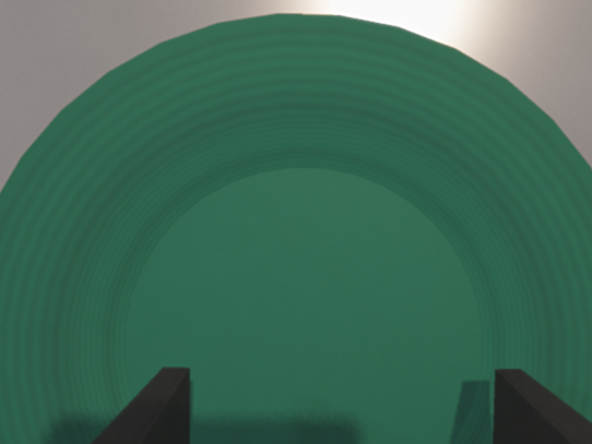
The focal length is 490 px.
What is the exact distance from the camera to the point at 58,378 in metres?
0.125

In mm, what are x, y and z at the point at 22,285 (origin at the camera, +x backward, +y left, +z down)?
(-122, 67, 15)

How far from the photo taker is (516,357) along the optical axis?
0.402ft

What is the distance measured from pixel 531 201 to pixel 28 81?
0.134 metres

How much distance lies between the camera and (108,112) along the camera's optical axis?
0.389ft

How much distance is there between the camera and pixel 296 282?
12.8 centimetres

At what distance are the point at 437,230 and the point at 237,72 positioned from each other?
64 mm

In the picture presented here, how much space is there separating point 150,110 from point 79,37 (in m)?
0.034

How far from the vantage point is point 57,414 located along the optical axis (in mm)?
125

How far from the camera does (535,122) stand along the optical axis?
114 millimetres

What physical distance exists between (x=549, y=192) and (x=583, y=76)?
0.037 m

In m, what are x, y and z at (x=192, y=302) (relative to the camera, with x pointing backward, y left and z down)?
(-0.129, 0.027, 0.021)

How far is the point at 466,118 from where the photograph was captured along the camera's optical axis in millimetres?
116

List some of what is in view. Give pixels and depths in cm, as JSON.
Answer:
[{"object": "plate", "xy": [299, 258], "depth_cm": 12.7}]

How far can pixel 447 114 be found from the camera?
11.6 centimetres
